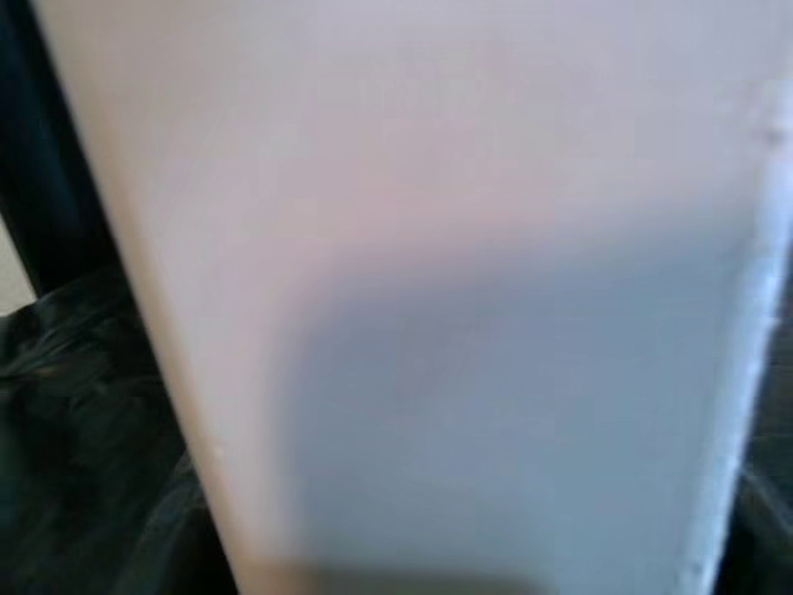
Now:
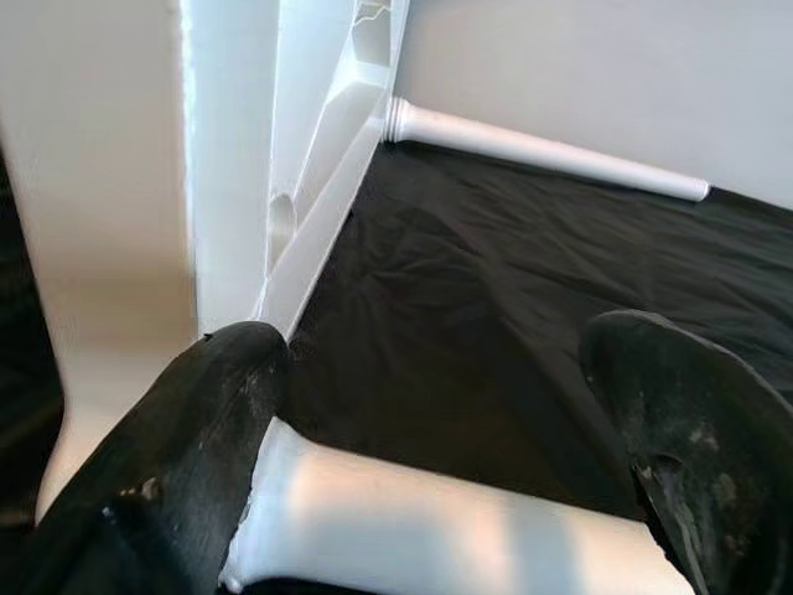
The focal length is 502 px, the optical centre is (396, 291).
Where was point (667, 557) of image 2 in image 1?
out of view
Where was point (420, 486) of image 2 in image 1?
out of view
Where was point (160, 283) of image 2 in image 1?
out of view
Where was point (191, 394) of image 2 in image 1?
on the gripper
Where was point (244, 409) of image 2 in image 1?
on the gripper
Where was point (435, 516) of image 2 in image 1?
out of view
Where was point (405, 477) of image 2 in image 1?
out of view
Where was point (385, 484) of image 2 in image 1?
out of view
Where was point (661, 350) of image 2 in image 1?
on the gripper
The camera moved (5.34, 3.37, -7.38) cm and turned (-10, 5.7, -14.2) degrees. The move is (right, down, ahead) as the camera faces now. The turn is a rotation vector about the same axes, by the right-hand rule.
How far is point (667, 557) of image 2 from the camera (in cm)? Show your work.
Match in image 1: out of view, so can't triangulate
Depth ~ 7.6 cm
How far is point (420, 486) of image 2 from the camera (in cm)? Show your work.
Match in image 1: out of view, so can't triangulate
Depth ~ 16.4 cm
